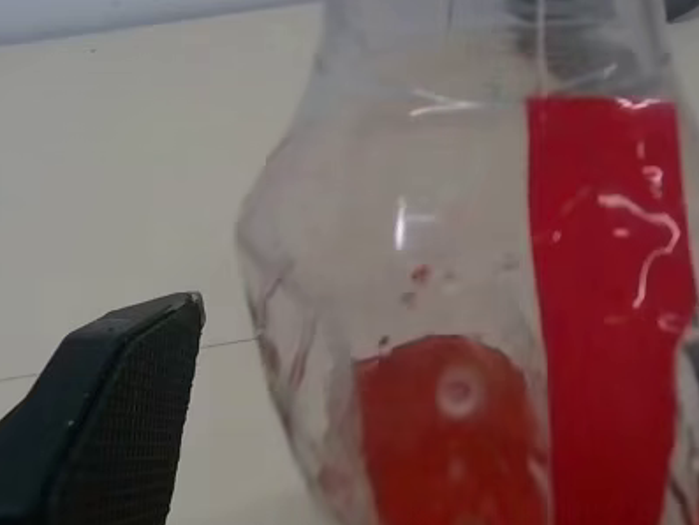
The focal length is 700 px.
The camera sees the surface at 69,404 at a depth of 6.7 cm.
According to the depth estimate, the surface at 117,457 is 7.1 cm from the camera.
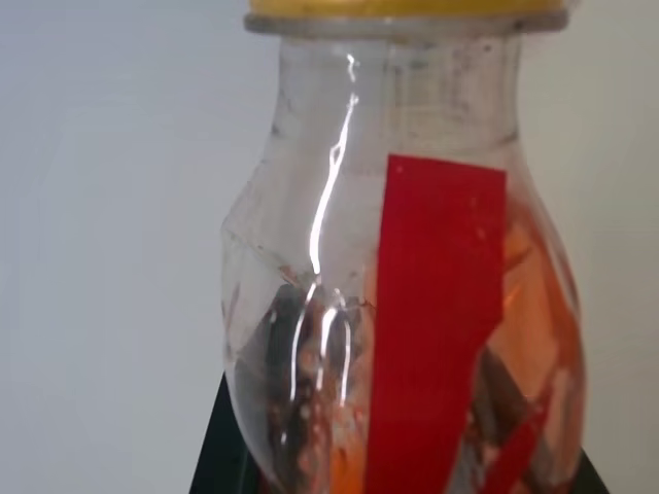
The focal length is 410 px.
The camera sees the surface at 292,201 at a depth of 19.9 cm.
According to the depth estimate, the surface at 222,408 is 6.8 cm from the camera.
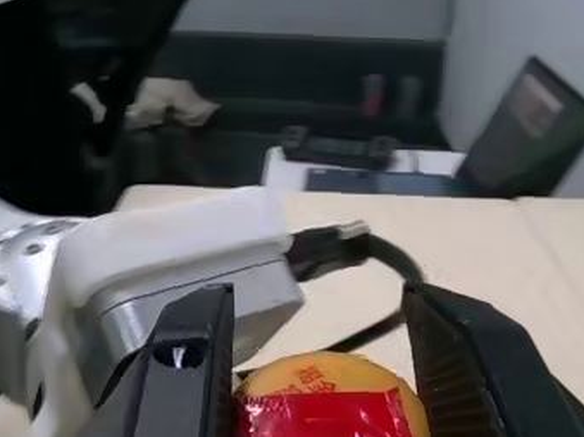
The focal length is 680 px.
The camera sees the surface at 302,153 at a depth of 111.9 cm.
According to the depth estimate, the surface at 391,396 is 8.8 cm from the camera.
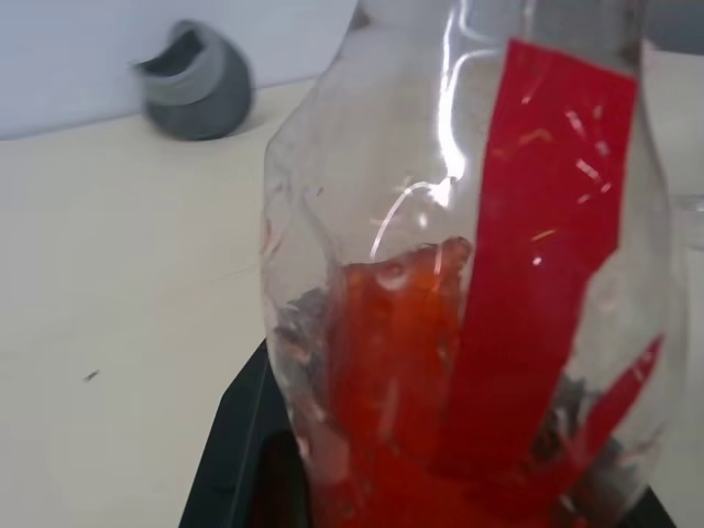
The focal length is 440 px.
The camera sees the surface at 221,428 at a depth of 6.4 cm.
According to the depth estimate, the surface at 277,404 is 6.8 cm from the camera.
